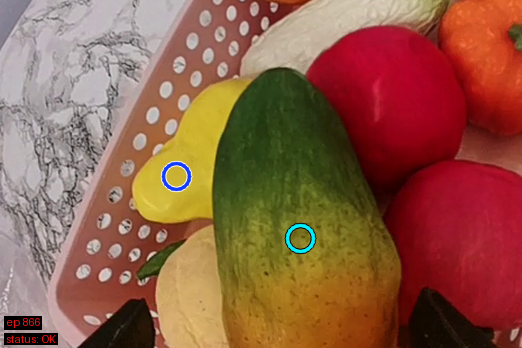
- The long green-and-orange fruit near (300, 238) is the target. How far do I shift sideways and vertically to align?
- Correction is 0.2 inches right and 0.7 inches up.
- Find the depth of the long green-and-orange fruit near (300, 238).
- About 3.7 inches.
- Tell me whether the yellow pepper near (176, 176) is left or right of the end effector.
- Left, as far as I can tell.
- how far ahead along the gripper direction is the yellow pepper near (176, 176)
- The yellow pepper near (176, 176): 3.3 inches.
